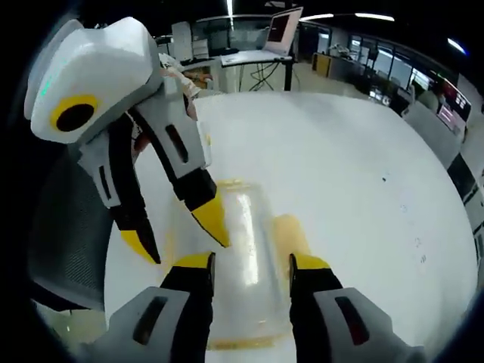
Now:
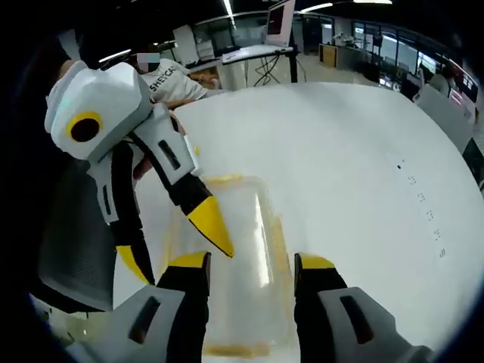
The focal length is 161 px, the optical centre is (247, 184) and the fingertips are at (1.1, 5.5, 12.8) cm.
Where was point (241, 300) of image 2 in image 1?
[238, 298]
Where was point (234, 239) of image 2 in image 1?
[231, 239]
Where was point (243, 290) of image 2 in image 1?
[239, 287]
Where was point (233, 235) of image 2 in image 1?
[230, 236]
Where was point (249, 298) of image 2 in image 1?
[245, 296]
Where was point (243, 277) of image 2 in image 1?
[240, 275]
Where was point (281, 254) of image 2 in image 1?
[276, 254]
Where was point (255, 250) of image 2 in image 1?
[251, 251]
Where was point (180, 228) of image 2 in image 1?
[182, 226]
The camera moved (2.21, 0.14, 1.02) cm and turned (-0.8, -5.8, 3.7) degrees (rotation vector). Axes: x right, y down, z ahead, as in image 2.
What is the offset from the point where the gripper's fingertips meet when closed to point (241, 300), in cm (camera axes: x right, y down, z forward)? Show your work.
In image 1: (238, 298)
Lens distortion: noticeable, but triangulation still works here
With the camera's turn undone = (238, 298) rotated by (0.8, 5.8, -3.7) degrees = (262, 295)
Disparity in x = 262 - 241 = 21 px
Pixels from centre = 262 - 247 = 15 px
Depth = (focal length × move right - pixels from centre × move ahead) / disparity = (161 × 2.21 - 15 × 1.02) / 21 = (355.81 - 15.3) / 21 = 340.51 / 21 = 16.2 cm
Right of the camera ≈ -0.8 cm
Down from the camera ≈ 14.5 cm
Offset = (right, down, depth) - fingertips = (-0.8, 14.5, 16.2) - (1.1, 5.5, 12.8) = (-1.9, 9.0, 3.4) cm
Would the fingertips close on that exact spot? no
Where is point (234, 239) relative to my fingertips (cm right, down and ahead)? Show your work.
In image 1: (231, 239)
Lens distortion: small
With the camera's turn undone = (231, 239) rotated by (0.8, 5.8, -3.7) degrees = (251, 237)
Disparity in x = 251 - 234 = 17 px
Pixels from centre = 251 - 247 = 4 px
Depth = (focal length × move right - pixels from centre × move ahead) / disparity = (161 × 2.21 - 4 × 1.02) / 17 = (355.81 - 4.08) / 17 = 351.73 / 17 = 20.7 cm
Right of the camera ≈ -1.9 cm
Down from the camera ≈ 7.5 cm
Offset = (right, down, depth) - fingertips = (-1.9, 7.5, 20.7) - (1.1, 5.5, 12.8) = (-3.0, 2.0, 7.9) cm
Would the fingertips close on that exact spot? no
